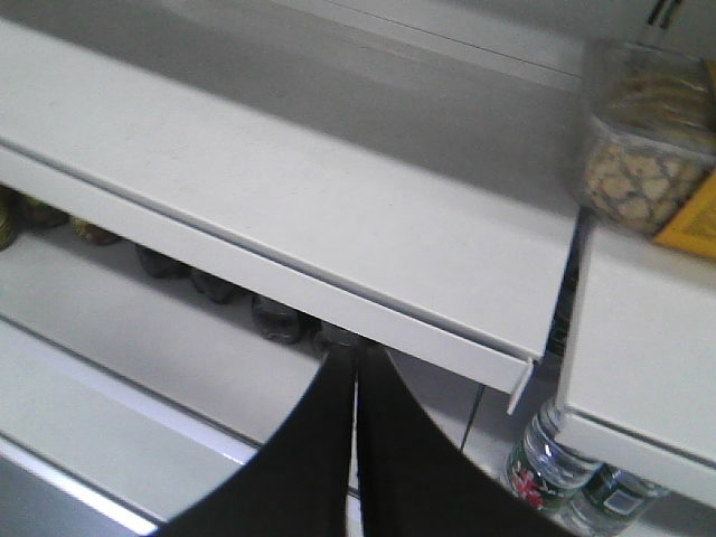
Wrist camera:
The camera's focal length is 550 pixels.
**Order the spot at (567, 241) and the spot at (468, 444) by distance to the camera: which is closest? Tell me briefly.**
The spot at (567, 241) is in front.

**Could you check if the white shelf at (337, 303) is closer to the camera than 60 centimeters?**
Yep

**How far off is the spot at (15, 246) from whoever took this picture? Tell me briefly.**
Its depth is about 69.5 centimeters.

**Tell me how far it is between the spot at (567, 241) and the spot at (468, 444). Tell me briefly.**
The distance is about 21.3 centimeters.

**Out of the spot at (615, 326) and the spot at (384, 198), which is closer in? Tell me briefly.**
The closer one is the spot at (615, 326).

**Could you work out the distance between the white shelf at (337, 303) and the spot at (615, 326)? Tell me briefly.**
Around 17.5 centimeters.

